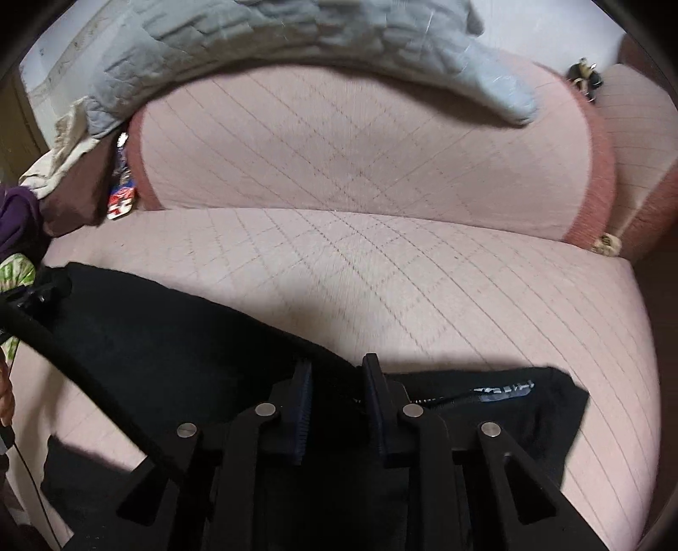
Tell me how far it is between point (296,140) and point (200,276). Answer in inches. 7.1 in
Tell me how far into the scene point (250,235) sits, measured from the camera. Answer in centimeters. 28.4 cm
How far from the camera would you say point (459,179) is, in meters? 0.240 m
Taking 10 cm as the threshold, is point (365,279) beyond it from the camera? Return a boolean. true
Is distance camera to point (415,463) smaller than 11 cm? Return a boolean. true
